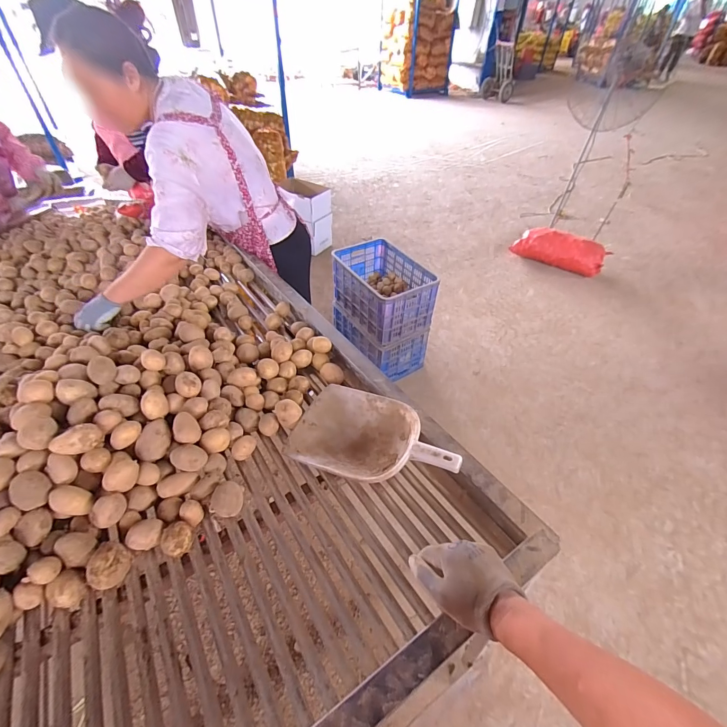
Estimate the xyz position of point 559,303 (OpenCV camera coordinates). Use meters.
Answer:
(1.343, -0.410, 2.502)

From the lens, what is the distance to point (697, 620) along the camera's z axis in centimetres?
129.9

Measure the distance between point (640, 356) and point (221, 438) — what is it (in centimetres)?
244.1

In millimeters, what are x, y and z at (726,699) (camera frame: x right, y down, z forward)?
(1147, 1063, 1156)

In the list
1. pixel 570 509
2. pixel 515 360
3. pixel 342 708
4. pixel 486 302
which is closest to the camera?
pixel 342 708

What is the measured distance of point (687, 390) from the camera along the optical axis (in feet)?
6.497

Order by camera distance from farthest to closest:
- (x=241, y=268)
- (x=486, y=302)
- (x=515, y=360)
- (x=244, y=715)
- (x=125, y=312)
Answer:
(x=486, y=302) → (x=515, y=360) → (x=241, y=268) → (x=125, y=312) → (x=244, y=715)

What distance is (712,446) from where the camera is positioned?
1789 mm

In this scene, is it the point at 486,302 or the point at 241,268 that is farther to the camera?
the point at 486,302

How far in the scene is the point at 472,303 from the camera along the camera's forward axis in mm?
2503

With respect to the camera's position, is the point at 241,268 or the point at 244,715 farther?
the point at 241,268

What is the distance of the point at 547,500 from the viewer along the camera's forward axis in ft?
5.054

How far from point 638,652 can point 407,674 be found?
134.6 cm

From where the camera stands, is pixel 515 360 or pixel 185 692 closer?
pixel 185 692

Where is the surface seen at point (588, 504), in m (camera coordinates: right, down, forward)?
(0.969, 0.606, 1.573)

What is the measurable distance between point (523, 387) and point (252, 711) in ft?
6.097

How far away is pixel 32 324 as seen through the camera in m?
0.968

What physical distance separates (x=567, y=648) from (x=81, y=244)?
1.761 metres

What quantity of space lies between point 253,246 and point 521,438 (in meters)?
1.477

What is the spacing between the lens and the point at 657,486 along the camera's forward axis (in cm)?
162.2

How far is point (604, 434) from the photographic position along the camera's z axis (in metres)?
1.796

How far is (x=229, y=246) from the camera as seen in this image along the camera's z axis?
1.362m

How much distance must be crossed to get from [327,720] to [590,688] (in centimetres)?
26.3
